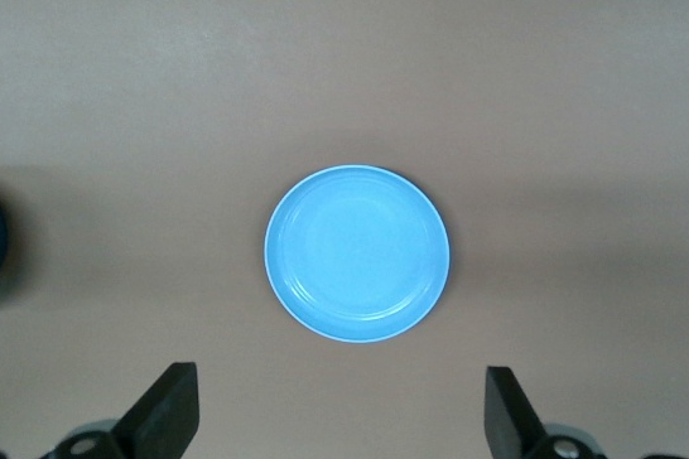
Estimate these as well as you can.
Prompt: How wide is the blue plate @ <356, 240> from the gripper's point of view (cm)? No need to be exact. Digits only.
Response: 20

